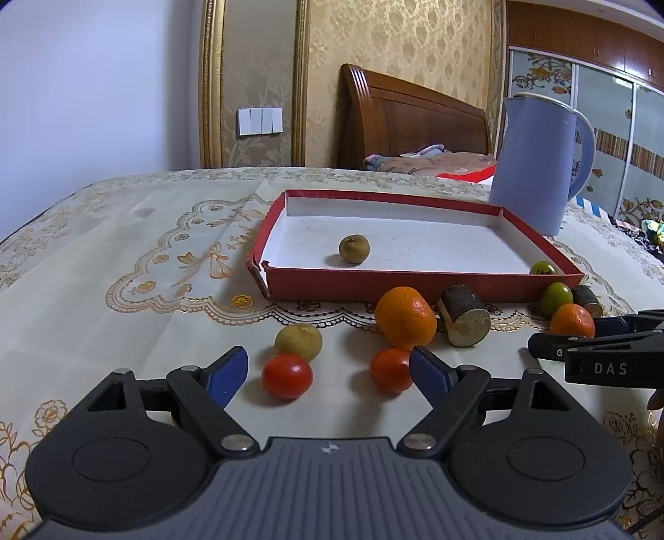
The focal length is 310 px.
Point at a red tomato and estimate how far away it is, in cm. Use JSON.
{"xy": [286, 376], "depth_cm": 15.8}
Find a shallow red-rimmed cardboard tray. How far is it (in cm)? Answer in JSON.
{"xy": [432, 250], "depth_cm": 33.5}
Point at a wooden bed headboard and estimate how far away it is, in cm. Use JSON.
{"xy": [395, 117], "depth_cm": 133.5}
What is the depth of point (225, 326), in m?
0.21
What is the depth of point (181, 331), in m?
0.20
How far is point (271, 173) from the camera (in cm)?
62.0
